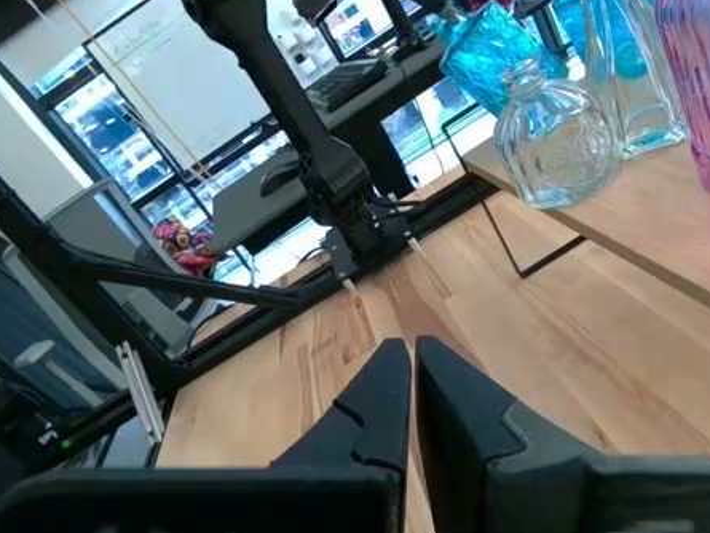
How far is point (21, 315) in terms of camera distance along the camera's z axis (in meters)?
2.896

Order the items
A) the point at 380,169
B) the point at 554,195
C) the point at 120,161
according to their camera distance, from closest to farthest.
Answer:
1. the point at 554,195
2. the point at 380,169
3. the point at 120,161

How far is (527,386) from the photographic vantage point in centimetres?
41.2

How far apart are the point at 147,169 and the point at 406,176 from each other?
274.8 cm

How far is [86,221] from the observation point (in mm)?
1697

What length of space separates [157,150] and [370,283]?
3.025 metres

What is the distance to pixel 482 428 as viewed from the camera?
0.218 feet

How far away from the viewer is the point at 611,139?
292mm

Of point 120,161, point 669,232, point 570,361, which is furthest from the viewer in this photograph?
point 120,161

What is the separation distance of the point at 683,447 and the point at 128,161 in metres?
3.575

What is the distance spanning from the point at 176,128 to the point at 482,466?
11.558 feet

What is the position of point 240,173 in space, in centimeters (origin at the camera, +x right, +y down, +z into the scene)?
(-74.8, -60.7, 338.1)

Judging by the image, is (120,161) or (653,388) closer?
(653,388)

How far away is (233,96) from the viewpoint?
10.494ft

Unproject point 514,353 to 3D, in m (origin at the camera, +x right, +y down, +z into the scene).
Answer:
(0.139, 0.076, 0.450)

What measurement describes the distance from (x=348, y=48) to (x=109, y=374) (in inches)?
86.89

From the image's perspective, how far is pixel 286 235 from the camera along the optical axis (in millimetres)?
1082

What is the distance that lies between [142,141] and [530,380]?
3.380 metres

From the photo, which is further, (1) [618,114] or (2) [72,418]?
(2) [72,418]

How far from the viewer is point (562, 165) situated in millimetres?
309

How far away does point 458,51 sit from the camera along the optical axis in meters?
0.403

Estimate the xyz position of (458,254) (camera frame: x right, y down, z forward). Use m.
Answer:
(0.129, -0.015, 0.642)
